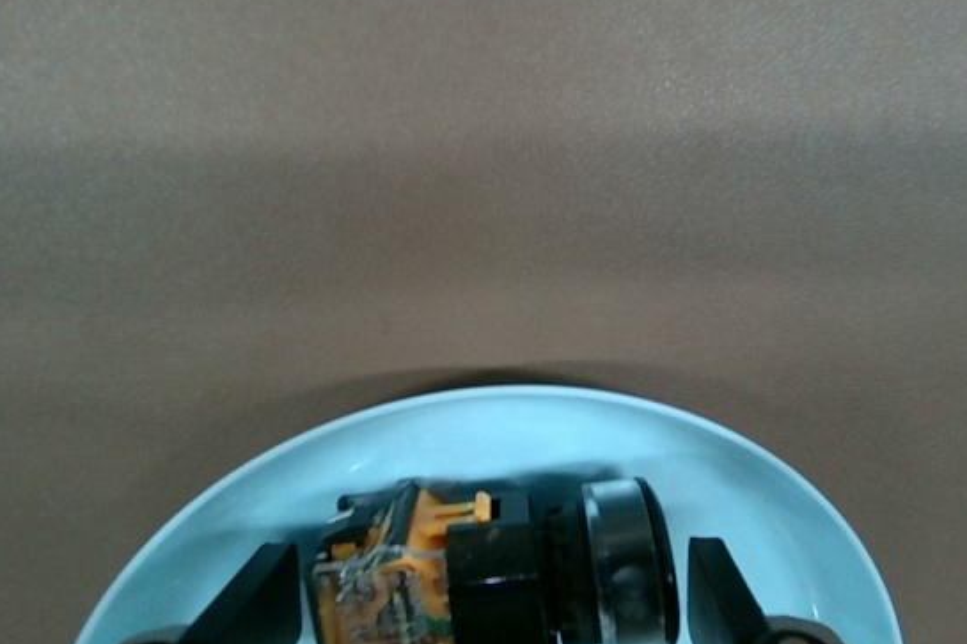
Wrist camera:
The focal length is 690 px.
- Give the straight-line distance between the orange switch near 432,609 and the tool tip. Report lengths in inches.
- ~1.6in
